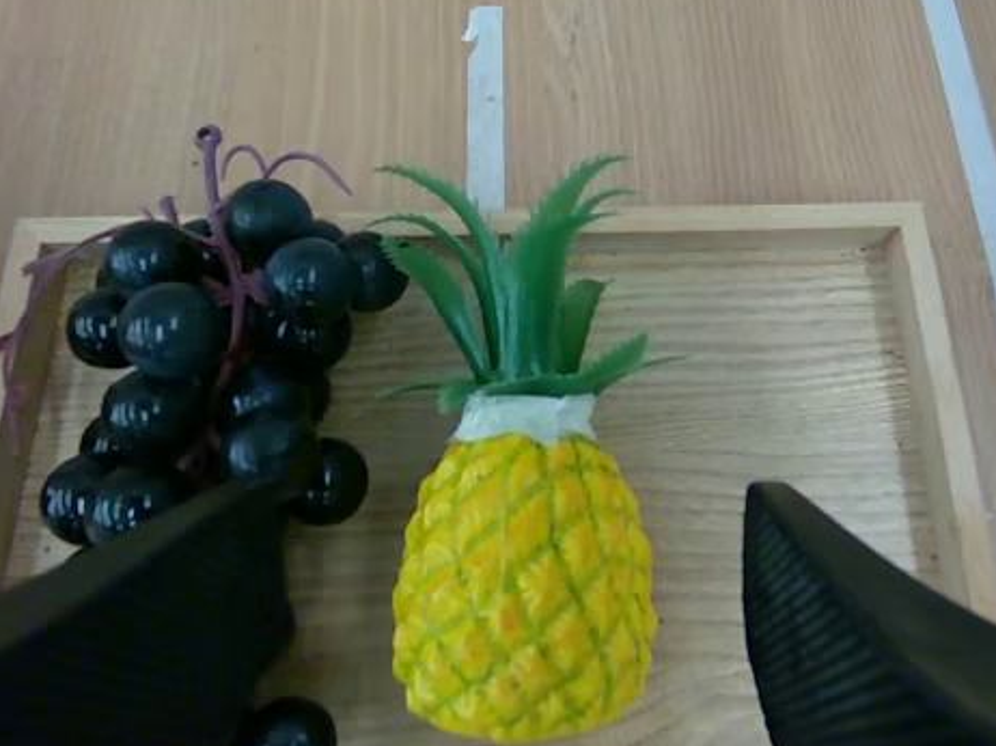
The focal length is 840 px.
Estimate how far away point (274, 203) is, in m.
0.203
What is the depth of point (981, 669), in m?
0.065
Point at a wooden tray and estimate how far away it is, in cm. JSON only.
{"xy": [818, 380], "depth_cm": 24.1}
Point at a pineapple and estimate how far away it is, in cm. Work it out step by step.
Pixel: (524, 617)
Edges: (518, 233), (527, 739)
Apparent span = sqrt((527 - 518)**2 + (739 - 233)**2) = 506 px
Actual span ~ 10.5 cm
Distance = focal length * actual span / apparent span = 840 * 10.5 / 506 = 17.4 cm
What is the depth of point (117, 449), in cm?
19.0
